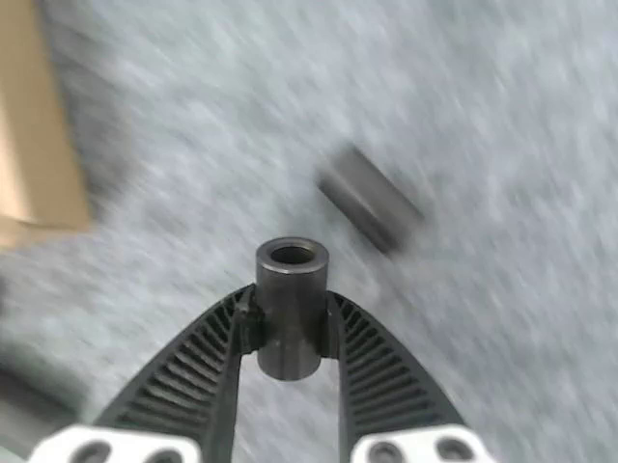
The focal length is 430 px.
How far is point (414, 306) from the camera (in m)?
0.151
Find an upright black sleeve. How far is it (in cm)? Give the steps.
Location: (291, 309)
Edges: (291, 236), (293, 380)
Span in the image = √((293 − 291)² + (380 − 236)²) = 144 px
True span ≈ 4.0 cm
Distance = focal length × true span / span in the image = 430 × 4.0 / 144 = 11.9 cm
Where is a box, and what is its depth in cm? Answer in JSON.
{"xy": [39, 145], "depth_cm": 13.5}
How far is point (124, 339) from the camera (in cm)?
15.3
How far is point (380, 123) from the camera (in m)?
0.159
